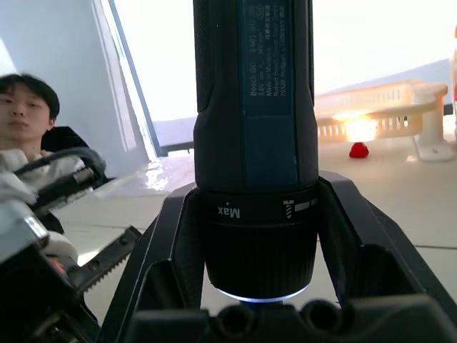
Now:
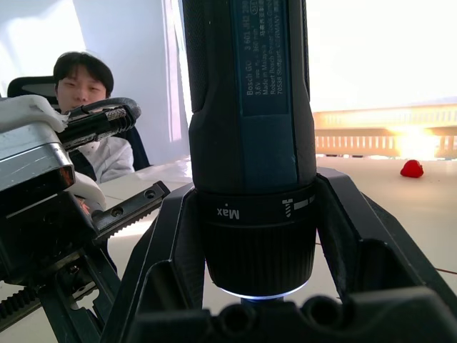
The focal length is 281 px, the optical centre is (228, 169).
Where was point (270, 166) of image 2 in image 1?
moved
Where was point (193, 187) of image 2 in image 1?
on the gripper
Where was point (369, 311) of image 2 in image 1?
on the gripper
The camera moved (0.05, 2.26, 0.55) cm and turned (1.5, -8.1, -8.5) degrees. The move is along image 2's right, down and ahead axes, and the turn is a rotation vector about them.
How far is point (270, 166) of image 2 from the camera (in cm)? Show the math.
Match in image 1: it moved, so can't triangulate
Estimated depth ≈ 7.2 cm
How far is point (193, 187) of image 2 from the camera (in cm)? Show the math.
Match in image 1: it moves with the camera, so can't triangulate
Estimated depth ≈ 8.7 cm
